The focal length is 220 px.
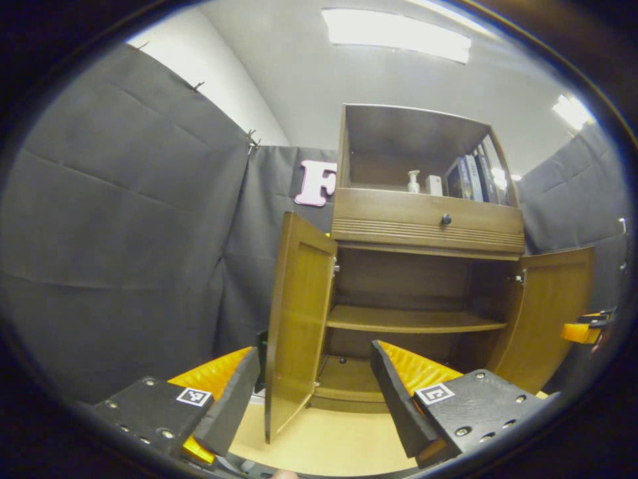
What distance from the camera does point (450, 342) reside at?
728 mm

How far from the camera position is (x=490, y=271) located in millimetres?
602

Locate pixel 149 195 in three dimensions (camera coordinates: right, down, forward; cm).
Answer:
(-66.4, -19.8, 61.7)

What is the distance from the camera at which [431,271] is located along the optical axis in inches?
32.41

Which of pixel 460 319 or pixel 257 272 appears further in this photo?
pixel 257 272

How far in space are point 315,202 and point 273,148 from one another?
0.552 m

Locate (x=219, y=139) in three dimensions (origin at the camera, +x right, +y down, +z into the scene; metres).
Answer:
(-0.567, -0.658, 0.995)

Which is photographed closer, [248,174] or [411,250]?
[411,250]

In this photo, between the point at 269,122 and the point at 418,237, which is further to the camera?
the point at 269,122

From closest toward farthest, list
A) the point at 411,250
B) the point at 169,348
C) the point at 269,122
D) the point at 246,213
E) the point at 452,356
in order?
the point at 411,250, the point at 169,348, the point at 452,356, the point at 246,213, the point at 269,122

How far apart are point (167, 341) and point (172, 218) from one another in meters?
0.601

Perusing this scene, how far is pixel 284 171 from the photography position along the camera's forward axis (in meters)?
1.240

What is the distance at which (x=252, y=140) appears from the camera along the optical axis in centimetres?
130.8

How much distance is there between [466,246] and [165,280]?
3.428ft

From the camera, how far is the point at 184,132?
745mm

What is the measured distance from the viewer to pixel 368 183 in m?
0.941

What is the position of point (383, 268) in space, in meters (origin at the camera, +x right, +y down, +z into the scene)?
(0.277, 0.140, 0.867)

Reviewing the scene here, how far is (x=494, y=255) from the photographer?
0.432m

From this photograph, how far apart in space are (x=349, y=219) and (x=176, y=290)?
76.6cm

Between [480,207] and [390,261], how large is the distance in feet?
1.581

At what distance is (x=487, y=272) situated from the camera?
2.046ft

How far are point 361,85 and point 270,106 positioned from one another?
1.114m

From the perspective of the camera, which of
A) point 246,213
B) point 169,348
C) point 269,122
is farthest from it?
point 269,122
